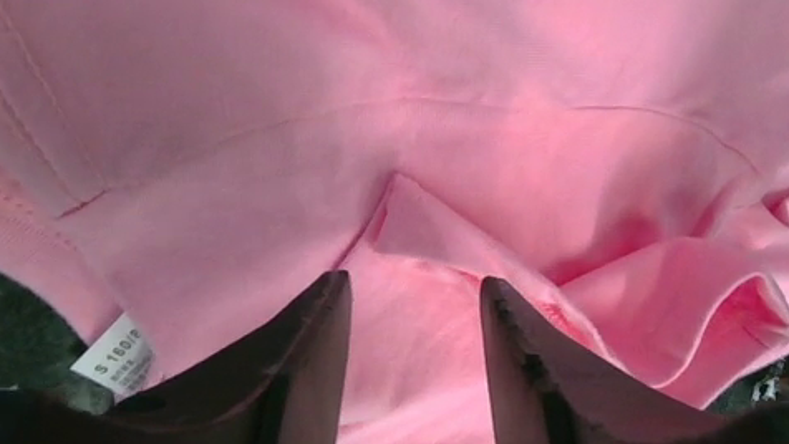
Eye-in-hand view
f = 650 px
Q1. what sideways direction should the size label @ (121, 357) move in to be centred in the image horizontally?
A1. right

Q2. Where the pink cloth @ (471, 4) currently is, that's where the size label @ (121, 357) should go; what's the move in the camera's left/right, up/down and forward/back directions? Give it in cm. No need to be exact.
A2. right 9 / up 8 / back 2

